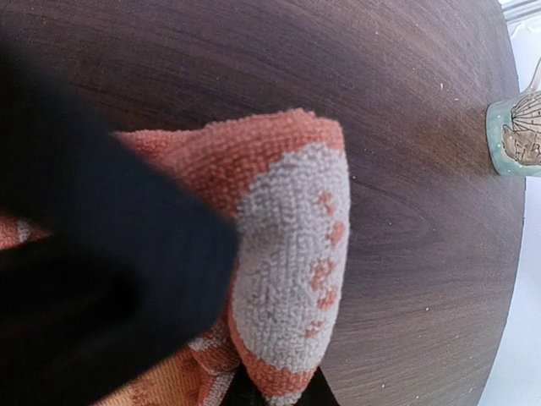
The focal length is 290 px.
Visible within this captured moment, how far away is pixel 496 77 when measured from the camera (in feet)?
0.807

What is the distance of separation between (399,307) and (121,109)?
0.574 feet

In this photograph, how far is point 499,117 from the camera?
0.201 m

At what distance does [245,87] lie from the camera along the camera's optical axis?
11.0 centimetres

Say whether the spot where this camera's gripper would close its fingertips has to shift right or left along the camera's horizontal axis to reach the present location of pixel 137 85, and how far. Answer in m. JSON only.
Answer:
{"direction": "left", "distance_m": 0.052}

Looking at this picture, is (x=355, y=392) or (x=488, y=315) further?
(x=488, y=315)

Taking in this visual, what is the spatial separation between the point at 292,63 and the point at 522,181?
1.175 ft

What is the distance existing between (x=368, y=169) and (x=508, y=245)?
10.07 inches

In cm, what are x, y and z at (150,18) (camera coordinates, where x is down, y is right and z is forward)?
(-7.3, -4.9, 9.1)

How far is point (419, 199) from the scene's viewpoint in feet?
0.526

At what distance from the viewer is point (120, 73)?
8.7 centimetres

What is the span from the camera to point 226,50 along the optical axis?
0.347 feet

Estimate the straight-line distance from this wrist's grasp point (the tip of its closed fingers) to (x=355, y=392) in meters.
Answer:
0.091

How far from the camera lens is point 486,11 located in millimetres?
266

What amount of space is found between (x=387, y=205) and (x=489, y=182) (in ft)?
0.512

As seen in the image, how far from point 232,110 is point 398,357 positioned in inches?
6.97

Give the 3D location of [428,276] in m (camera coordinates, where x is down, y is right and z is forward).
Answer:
(0.050, 0.102, 0.167)

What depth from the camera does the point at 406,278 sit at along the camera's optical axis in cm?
15.6

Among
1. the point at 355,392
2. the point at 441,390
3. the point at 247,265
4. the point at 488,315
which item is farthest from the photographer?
the point at 488,315

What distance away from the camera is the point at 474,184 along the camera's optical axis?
0.199 metres

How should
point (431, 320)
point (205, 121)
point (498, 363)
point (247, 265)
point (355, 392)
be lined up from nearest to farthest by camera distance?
1. point (247, 265)
2. point (205, 121)
3. point (355, 392)
4. point (431, 320)
5. point (498, 363)

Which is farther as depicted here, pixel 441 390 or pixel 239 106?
pixel 441 390

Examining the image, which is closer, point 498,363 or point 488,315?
point 488,315

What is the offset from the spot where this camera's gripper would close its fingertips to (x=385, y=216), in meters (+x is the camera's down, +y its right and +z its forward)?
(-0.047, 0.057, 0.054)

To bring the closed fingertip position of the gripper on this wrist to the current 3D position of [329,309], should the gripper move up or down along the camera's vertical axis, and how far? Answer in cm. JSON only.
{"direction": "up", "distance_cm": 3.0}

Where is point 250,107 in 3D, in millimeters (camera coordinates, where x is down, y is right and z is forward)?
(-37, -10, 111)

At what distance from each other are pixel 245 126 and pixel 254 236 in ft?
0.074
